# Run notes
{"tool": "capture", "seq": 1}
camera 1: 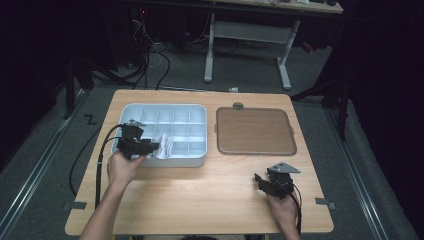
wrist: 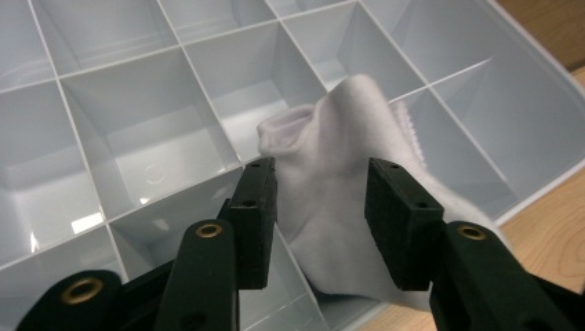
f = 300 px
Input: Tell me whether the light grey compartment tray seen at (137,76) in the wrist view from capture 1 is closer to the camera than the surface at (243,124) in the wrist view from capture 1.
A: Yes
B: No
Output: A
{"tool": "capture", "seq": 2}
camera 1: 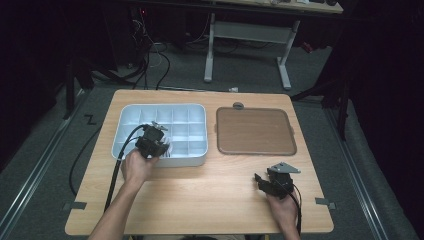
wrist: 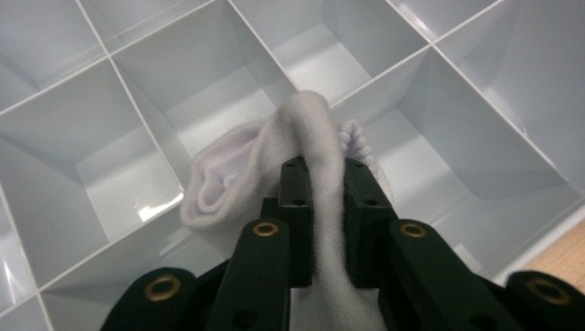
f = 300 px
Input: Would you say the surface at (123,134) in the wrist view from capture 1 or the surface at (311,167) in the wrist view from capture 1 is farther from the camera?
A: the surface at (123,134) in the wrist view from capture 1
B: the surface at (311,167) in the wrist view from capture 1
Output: A
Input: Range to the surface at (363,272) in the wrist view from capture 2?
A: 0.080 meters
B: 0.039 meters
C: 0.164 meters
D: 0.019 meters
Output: A
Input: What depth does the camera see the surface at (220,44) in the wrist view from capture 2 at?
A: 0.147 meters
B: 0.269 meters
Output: B
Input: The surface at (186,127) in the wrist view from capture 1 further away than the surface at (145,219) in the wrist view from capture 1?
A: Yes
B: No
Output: A
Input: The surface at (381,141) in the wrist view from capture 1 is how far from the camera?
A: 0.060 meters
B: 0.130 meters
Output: B
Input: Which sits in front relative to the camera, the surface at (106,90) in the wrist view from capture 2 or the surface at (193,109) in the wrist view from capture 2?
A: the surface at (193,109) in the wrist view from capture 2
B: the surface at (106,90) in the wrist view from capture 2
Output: B
